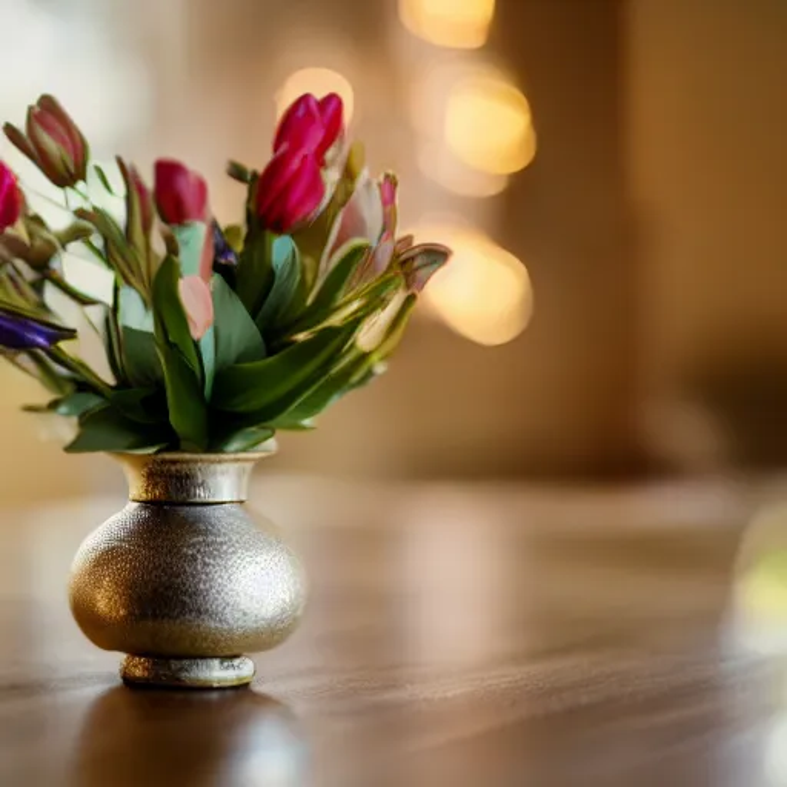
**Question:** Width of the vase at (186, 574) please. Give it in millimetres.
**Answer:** Just about 137 mm.

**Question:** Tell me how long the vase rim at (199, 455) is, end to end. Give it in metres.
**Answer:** Approximately 0.099 m.

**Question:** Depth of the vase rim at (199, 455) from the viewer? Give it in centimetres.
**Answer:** The vase rim at (199, 455) sits about 134.5 cm away.

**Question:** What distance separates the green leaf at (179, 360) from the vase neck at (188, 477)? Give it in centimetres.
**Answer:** Looks like 9.0 cm.

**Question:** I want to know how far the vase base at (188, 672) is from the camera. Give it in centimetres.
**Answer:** The camera is 135.1 cm from the vase base at (188, 672).

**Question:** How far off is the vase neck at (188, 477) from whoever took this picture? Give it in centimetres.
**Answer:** Close to 135.0 cm.

